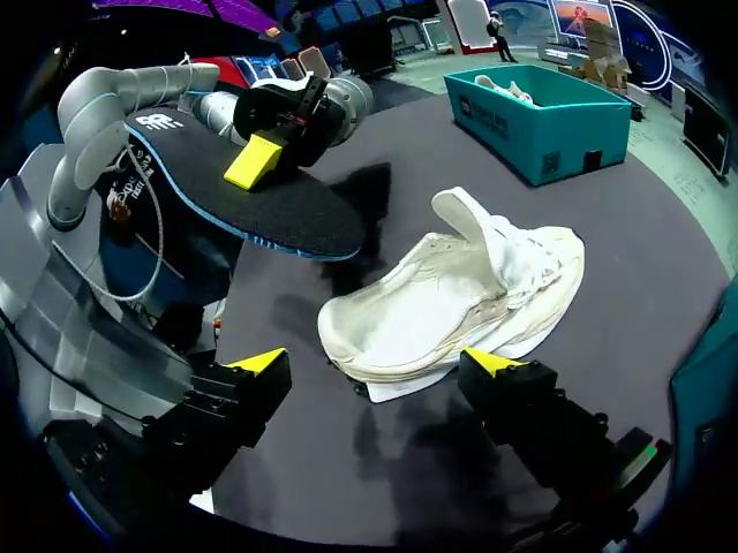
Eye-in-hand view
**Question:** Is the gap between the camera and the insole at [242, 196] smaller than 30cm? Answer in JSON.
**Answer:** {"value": true}

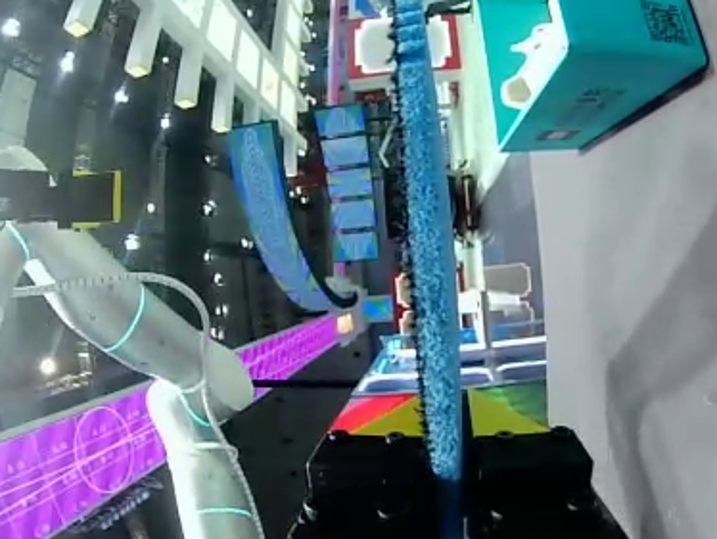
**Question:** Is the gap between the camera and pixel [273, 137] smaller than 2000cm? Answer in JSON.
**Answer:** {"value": true}

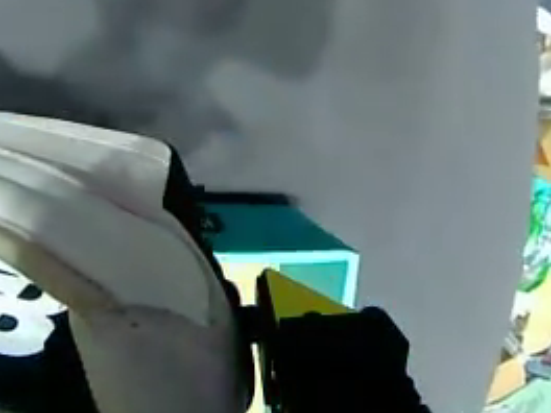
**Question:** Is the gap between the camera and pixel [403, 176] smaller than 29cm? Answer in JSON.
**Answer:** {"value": false}

